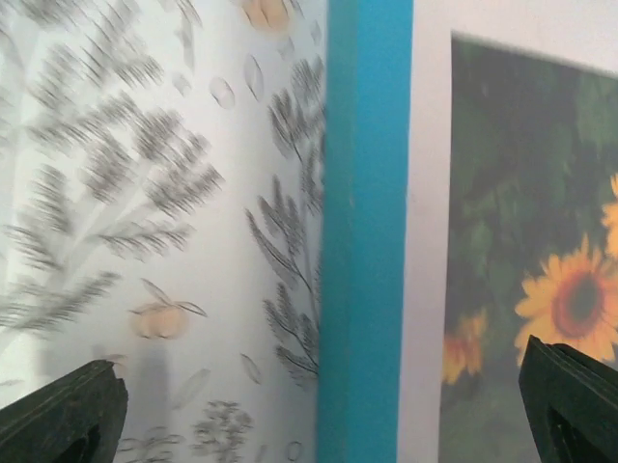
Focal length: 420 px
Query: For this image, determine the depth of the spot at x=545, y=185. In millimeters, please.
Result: Roughly 164 millimeters.
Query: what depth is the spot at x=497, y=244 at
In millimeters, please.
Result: Roughly 155 millimeters.
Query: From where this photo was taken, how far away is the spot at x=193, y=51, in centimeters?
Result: Roughly 12.0 centimeters.
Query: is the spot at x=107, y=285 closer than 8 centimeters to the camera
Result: Nope.
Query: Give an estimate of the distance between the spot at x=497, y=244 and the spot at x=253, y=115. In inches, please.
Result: Roughly 4.0 inches.
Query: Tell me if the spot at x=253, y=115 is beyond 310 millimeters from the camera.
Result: Nope.
